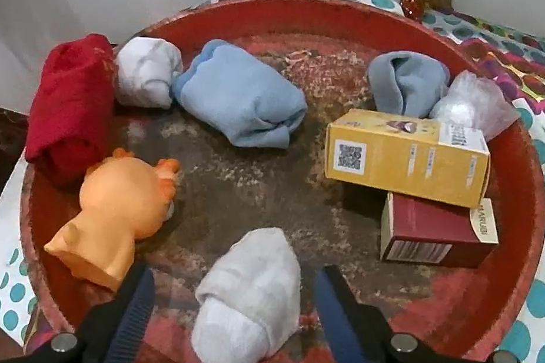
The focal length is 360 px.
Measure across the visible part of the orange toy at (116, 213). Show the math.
True size: about 4.7 cm
Edge pixels: (79, 192), (153, 235)
Size in the image = sqrt((153 - 79)^2 + (235 - 192)^2) = 86 px
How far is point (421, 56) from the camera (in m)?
0.207
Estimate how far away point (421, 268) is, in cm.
17.5
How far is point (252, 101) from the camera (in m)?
0.209
